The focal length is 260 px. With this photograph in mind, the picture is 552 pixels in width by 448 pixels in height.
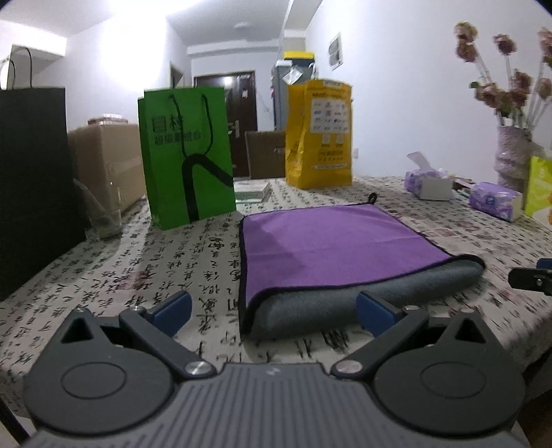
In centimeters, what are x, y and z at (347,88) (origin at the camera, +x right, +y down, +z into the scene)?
(20.7, -40.1, 62.9)

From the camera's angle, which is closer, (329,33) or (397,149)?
(397,149)

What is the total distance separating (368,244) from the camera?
0.361 metres

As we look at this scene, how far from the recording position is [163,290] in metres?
0.279

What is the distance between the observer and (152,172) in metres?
0.432

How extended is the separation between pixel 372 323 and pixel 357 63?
218.4 cm

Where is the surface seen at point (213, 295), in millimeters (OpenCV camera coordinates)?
(-67, 72, 271)

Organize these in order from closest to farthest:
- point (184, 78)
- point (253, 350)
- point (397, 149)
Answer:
point (253, 350) < point (397, 149) < point (184, 78)

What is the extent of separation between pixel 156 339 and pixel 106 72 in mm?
3467

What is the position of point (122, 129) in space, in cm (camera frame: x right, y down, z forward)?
(-38.0, -25.2, 53.1)

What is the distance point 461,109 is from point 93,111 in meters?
3.414

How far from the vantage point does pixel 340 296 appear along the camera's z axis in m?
0.224

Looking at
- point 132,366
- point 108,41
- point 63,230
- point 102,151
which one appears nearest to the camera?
point 132,366

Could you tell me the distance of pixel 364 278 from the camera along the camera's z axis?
282mm

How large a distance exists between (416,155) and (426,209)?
180 mm

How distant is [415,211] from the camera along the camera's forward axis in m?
0.506

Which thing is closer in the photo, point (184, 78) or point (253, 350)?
point (253, 350)

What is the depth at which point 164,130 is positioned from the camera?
1.374 feet

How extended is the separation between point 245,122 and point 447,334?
15.846ft

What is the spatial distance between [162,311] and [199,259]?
25.0 cm

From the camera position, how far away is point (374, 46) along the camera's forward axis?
1359mm

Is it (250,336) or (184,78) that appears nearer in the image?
(250,336)

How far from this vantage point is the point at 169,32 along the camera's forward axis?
270.1 cm
